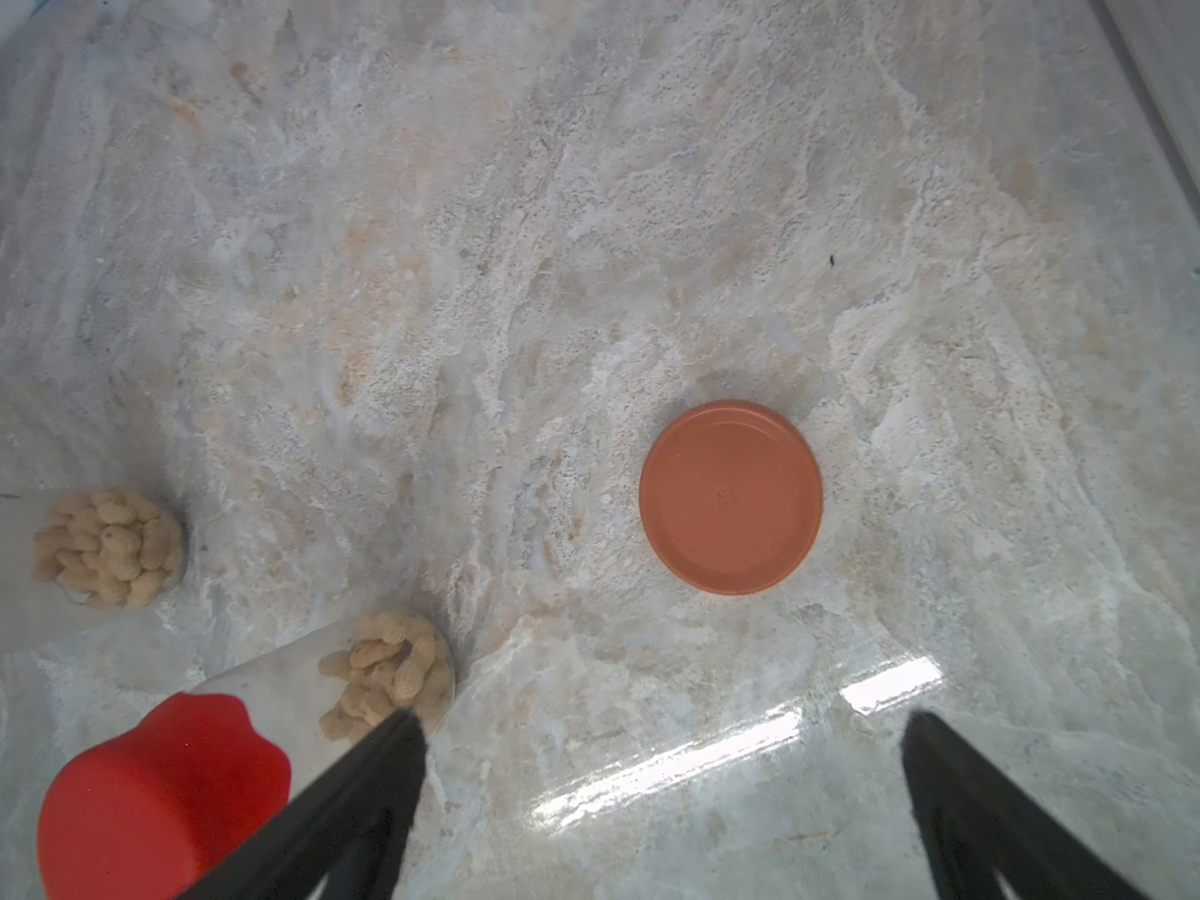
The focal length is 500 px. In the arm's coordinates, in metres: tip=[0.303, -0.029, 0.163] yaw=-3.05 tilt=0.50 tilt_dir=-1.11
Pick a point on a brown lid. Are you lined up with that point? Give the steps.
Brown lid: pixel (728, 473)
Going straight down, the gripper lands at: (730, 573)
Error right in the image ≈ -0.001 m
Error up in the image ≈ 0.041 m
Image right, in the arm's axes = (cos(yaw), sin(yaw)) = (cos(-3.05), sin(-3.05)) = (-0.996, -0.091)
Image up, in the arm's axes = (-sin(yaw), cos(yaw)) = (0.091, -0.996)
Move = error right * image right + error up * image up = -0.001 * (-0.996, -0.091) + 0.041 * (0.091, -0.996) = (0.005, -0.041) m
New position = tip + move = (0.303, -0.029) + (0.005, -0.041) = (0.308, -0.070) m
Length of the move = sqrt(0.005^2 + (-0.041)^2) = 0.041 m
Lined up (within 0.02 m)? 0.041 >= 0.02, so no
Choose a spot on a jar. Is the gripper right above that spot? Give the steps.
Jar: pixel (158, 801)
Going straight down, the gripper lands at: (730, 573)
Error right in the image ≈ -0.157 m
Error up in the image ≈ -0.047 m
Image right, in the arm's axes = (cos(yaw), sin(yaw)) = (cos(-3.05), sin(-3.05)) = (-0.996, -0.091)
Image up, in the arm's axes = (-sin(yaw), cos(yaw)) = (0.091, -0.996)
Move = error right * image right + error up * image up = -0.157 * (-0.996, -0.091) + (-0.047) * (0.091, -0.996) = (0.152, 0.061) m
New position = tip + move = (0.303, -0.029) + (0.152, 0.061) = (0.455, 0.032) m
Length of the move = sqrt(0.152^2 + 0.061^2) = 0.164 m
Lined up (within 0.02 m)? 0.164 >= 0.02, so no
